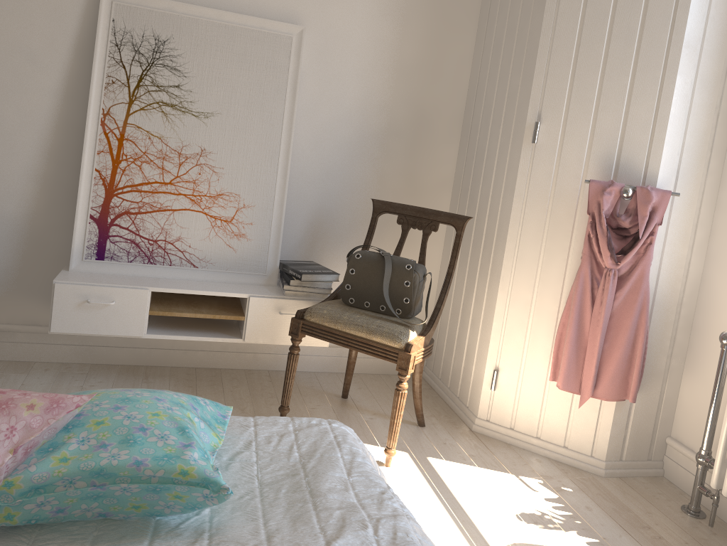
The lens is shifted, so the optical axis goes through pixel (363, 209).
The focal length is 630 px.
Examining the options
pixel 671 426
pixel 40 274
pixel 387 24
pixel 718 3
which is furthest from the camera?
pixel 387 24

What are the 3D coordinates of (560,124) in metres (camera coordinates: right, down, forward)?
(0.77, -0.34, 2.46)

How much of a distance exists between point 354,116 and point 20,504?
2.29 metres

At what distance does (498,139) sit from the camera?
8.98 ft

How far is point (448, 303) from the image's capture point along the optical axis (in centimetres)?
304

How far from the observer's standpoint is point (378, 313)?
2.43m

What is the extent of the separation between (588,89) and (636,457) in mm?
1441

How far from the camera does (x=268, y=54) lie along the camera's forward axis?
9.10 ft

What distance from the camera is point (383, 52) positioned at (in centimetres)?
295

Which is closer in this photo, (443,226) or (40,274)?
(40,274)

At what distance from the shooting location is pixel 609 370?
7.70 ft

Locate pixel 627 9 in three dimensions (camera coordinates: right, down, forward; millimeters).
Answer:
(985, -747, 2339)

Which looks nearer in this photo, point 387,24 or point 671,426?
point 671,426

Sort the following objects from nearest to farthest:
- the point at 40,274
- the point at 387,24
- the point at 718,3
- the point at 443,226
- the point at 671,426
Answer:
1. the point at 718,3
2. the point at 671,426
3. the point at 40,274
4. the point at 387,24
5. the point at 443,226

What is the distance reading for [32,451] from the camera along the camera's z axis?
910 millimetres

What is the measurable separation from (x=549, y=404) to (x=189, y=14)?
7.21 ft

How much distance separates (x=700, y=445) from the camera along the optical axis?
2334 millimetres

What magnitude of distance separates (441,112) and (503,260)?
86 cm

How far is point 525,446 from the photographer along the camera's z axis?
8.30ft

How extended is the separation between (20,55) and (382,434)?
6.93ft

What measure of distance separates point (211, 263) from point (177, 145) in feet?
1.73

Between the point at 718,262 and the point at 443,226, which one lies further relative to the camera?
the point at 443,226

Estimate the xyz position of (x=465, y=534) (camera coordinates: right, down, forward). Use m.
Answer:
(0.31, 0.98, 1.89)
